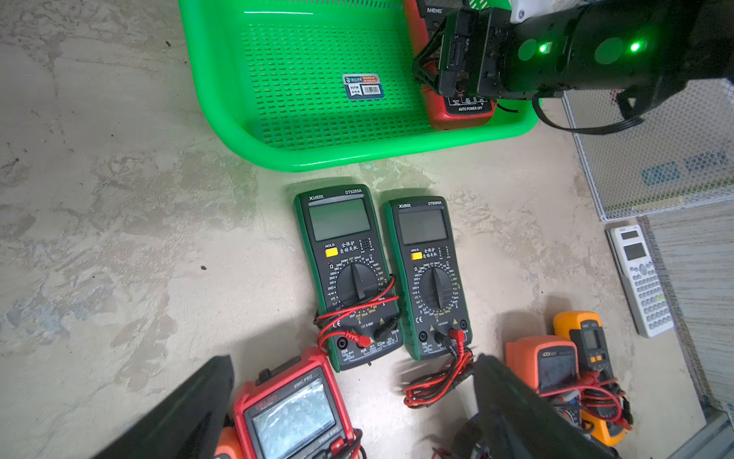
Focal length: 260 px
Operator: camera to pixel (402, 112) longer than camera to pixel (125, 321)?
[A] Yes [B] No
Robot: [A]
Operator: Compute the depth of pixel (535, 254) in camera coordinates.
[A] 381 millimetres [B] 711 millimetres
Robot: [A]
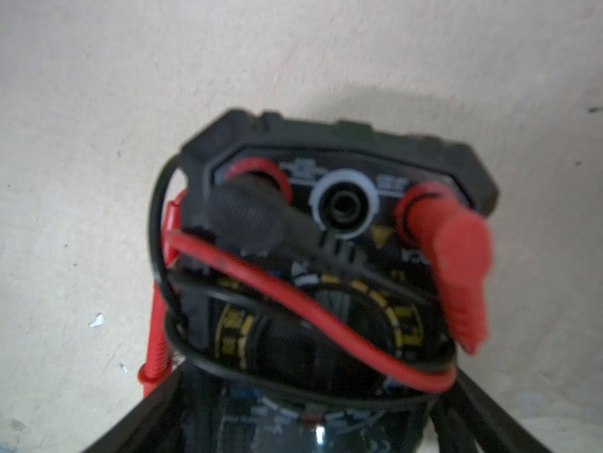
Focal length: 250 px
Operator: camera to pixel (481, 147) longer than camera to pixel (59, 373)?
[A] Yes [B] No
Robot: [B]
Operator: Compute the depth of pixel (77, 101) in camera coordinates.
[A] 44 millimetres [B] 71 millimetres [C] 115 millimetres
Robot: [C]
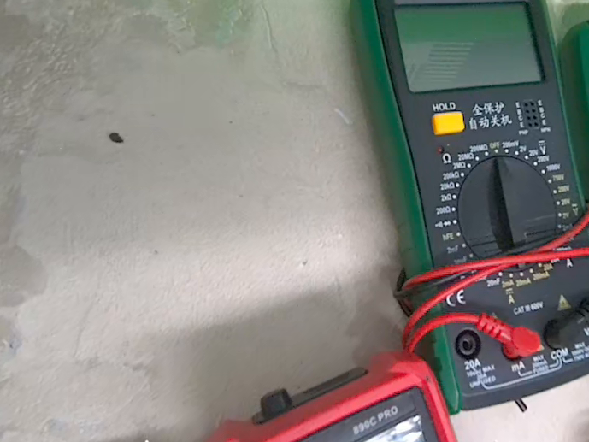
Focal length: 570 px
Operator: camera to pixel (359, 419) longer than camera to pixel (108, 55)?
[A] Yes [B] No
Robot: [B]
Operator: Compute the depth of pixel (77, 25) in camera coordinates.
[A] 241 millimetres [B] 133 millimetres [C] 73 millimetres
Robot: [A]
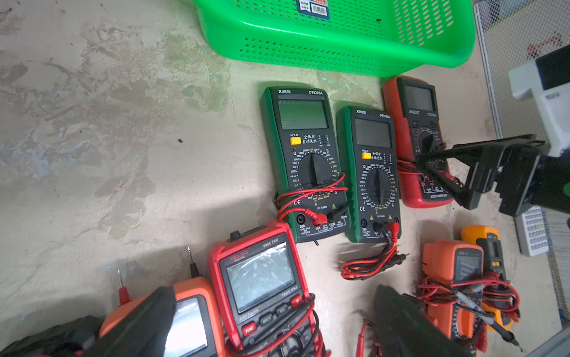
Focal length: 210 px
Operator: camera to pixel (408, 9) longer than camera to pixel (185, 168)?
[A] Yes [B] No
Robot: [A]
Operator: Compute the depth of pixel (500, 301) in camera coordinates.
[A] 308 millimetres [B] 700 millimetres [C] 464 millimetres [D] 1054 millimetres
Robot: [A]
